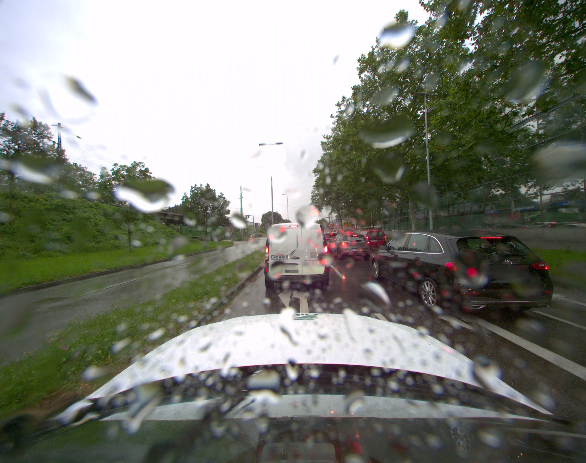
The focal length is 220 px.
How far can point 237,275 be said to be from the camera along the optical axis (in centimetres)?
700

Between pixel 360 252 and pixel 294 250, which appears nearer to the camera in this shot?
pixel 294 250

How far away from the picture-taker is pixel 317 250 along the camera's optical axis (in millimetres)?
5613

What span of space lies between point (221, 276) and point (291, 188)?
3.39 m

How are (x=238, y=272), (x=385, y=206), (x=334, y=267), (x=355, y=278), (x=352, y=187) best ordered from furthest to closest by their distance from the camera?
(x=385, y=206)
(x=352, y=187)
(x=355, y=278)
(x=238, y=272)
(x=334, y=267)

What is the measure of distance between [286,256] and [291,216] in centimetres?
102

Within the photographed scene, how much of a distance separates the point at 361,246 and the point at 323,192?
2375cm

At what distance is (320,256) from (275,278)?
1252 millimetres

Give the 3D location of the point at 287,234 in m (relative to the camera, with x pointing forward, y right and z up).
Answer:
(5.62, -0.23, -0.10)

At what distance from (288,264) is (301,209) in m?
1.45

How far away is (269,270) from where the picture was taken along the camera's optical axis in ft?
18.4

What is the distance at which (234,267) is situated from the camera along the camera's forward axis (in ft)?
27.7

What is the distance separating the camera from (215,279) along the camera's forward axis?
5881 mm

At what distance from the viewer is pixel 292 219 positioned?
5657 millimetres

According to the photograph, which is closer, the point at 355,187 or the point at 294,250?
the point at 294,250

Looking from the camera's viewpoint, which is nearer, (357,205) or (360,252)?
(360,252)

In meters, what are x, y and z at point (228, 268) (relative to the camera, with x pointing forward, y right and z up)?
(8.47, -2.67, -1.46)

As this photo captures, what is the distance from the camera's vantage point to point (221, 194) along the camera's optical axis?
105 ft

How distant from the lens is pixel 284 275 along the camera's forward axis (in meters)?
5.55

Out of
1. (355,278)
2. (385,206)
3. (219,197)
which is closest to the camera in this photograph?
(355,278)

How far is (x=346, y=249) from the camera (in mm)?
11426

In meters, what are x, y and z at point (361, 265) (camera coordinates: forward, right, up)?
(11.32, 3.34, -1.79)

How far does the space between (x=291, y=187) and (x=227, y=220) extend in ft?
97.4
